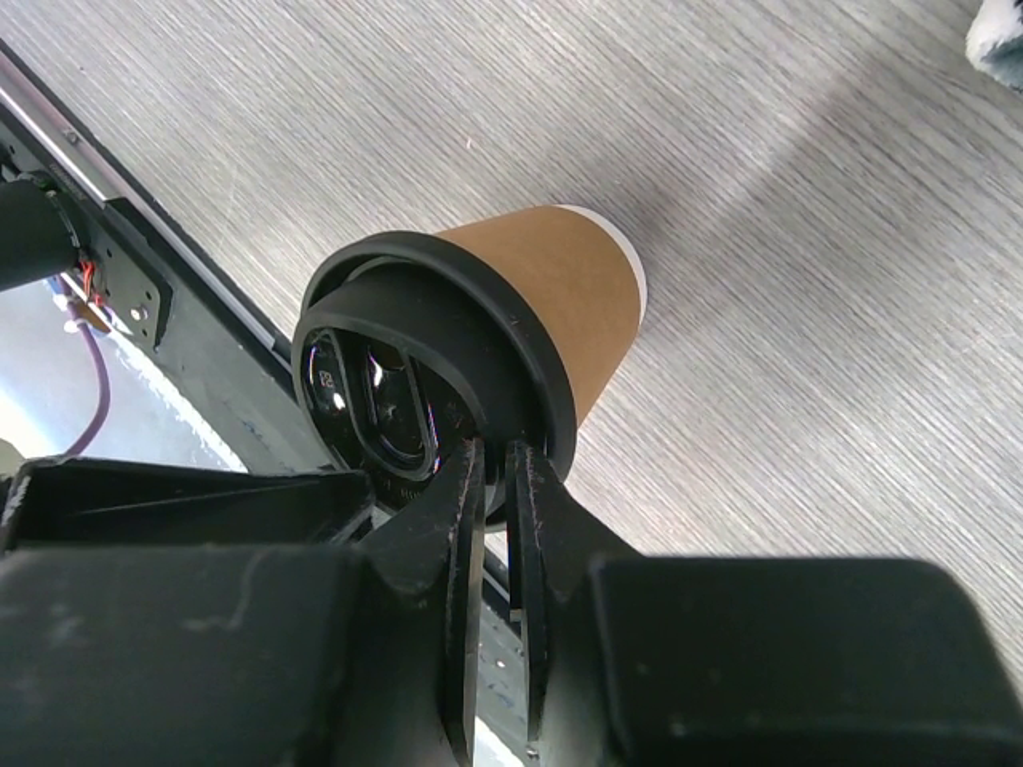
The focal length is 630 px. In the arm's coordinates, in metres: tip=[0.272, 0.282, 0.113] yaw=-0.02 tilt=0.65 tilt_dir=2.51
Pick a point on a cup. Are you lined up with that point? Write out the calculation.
Cup: pixel (560, 294)
Spot straight below the gripper: (602, 364)
Offset right in the picture ≈ -0.002 m
Offset up in the picture ≈ 0.031 m
Picture right, in the arm's axes = (cos(yaw), sin(yaw)) = (cos(-0.02), sin(-0.02)) = (1.000, -0.020)
Picture up, in the arm's axes = (-sin(yaw), cos(yaw)) = (0.020, 1.000)
Move = offset right × picture right + offset up × picture up = -0.002 × (1.000, -0.020) + 0.031 × (0.020, 1.000) = (-0.001, 0.031) m
Target = tip + move = (0.272, 0.282) + (-0.001, 0.031) = (0.271, 0.313) m
Length of the move = √((-0.001)² + 0.031²) = 0.031 m
Lined up (within 0.02 m)? 0.031 ≥ 0.02, so no
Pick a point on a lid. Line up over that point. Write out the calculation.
Lid: pixel (419, 376)
Spot straight below the gripper: (602, 364)
Offset right in the picture ≈ -0.021 m
Offset up in the picture ≈ 0.017 m
Picture right, in the arm's axes = (cos(yaw), sin(yaw)) = (cos(-0.02), sin(-0.02)) = (1.000, -0.020)
Picture up, in the arm's axes = (-sin(yaw), cos(yaw)) = (0.020, 1.000)
Move = offset right × picture right + offset up × picture up = -0.021 × (1.000, -0.020) + 0.017 × (0.020, 1.000) = (-0.021, 0.017) m
Target = tip + move = (0.272, 0.282) + (-0.021, 0.017) = (0.251, 0.299) m
Length of the move = √((-0.021)² + 0.017²) = 0.027 m
Lined up already (within 0.02 m)? 0.027 ≥ 0.02, so no
